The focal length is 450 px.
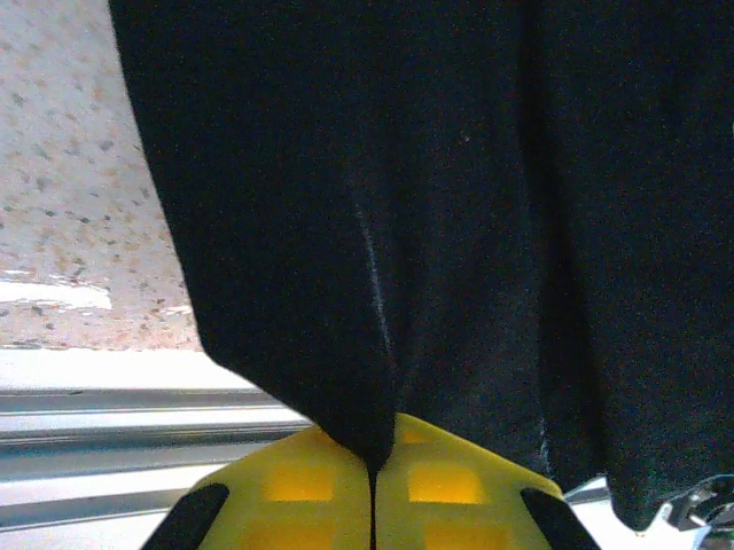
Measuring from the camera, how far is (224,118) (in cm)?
11.6

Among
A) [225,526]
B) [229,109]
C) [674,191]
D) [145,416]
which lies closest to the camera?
[225,526]

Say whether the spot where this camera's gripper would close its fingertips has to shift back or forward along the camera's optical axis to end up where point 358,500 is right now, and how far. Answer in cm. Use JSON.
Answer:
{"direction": "back", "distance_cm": 3.2}

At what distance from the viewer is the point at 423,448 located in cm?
7.4

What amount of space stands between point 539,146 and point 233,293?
0.380ft

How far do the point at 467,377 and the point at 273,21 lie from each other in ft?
0.443

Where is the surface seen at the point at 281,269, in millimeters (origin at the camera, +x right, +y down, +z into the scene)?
(-23, -1, 120)

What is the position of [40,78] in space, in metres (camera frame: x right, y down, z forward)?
(-0.081, -0.049, 0.109)

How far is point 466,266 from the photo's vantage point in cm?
16.0

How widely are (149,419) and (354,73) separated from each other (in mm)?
127

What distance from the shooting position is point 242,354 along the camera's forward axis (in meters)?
0.121

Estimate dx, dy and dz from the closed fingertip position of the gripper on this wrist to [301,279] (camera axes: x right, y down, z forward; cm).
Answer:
(-1.9, -3.3, 2.6)

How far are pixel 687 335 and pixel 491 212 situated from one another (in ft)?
0.313

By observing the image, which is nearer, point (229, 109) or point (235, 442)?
point (229, 109)

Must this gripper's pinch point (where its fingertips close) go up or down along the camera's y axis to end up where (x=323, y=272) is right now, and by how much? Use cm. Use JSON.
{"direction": "up", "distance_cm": 3.5}

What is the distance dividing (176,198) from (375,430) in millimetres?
80

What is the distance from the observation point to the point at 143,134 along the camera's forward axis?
115 mm

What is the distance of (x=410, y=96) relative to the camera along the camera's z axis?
0.137 meters

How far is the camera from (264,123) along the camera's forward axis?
0.119m

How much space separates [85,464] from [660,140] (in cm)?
23.0

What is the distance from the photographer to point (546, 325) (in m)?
0.179

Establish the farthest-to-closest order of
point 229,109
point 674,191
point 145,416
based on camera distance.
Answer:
point 674,191 > point 145,416 > point 229,109

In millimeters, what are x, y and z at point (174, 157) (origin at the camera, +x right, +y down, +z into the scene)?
(-50, -31, 116)

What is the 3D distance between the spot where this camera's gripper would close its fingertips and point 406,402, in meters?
0.072

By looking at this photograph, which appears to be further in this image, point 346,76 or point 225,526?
point 346,76

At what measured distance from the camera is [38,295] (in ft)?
0.405
